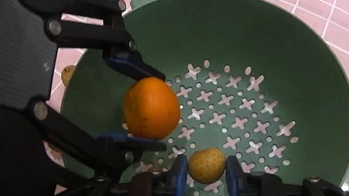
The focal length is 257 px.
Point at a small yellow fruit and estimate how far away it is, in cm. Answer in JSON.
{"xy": [207, 164], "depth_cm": 13.3}
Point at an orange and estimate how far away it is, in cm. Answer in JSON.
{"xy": [152, 107], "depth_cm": 14.9}
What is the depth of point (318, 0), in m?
0.314
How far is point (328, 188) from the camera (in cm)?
8.2
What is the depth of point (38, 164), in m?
0.083
